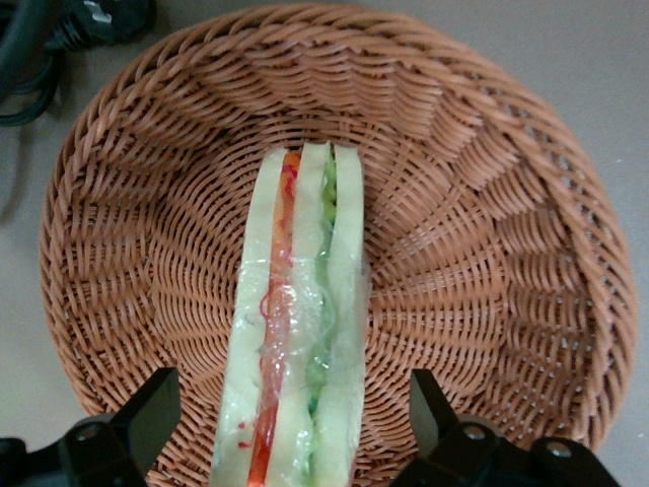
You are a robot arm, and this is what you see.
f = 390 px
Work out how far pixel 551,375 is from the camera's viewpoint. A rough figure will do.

19 centimetres

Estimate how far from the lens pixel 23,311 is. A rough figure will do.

30 centimetres

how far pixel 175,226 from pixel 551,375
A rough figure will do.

22 centimetres

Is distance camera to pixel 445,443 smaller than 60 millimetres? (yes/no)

no

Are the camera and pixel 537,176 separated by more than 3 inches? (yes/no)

yes

